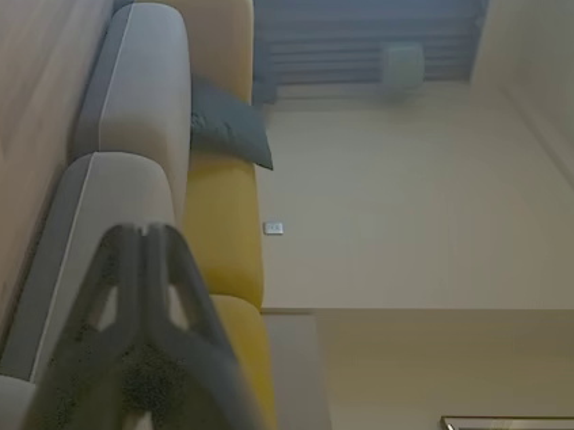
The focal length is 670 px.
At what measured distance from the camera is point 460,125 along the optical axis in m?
4.140

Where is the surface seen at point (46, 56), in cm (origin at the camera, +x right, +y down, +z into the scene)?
(-70.3, -46.4, 183.6)

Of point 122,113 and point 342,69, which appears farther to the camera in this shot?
point 342,69

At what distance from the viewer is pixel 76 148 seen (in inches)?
81.67

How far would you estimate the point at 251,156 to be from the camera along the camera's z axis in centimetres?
305.0

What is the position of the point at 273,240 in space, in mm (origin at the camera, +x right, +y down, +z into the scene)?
(-79, 120, 3186)

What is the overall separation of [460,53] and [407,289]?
1.942 m

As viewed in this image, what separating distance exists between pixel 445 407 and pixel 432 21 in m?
2.313

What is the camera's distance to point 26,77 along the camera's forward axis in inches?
64.72

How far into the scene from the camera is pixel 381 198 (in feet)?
11.547

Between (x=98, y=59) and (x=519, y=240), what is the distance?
6.958 feet

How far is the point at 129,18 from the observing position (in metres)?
2.764

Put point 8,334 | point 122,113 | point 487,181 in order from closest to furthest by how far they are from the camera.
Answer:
point 8,334, point 122,113, point 487,181

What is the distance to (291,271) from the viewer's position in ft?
9.977

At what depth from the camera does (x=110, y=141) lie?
2.076 meters

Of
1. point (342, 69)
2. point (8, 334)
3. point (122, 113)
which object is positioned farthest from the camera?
point (342, 69)

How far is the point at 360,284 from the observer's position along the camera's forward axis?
302.3 cm

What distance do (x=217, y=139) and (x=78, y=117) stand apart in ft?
2.762

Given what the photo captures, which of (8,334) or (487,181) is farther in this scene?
(487,181)

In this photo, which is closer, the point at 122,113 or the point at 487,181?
the point at 122,113

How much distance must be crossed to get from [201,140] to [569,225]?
6.012ft

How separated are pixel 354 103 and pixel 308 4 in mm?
675

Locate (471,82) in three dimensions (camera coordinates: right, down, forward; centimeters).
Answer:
(113.9, -85.0, 444.0)
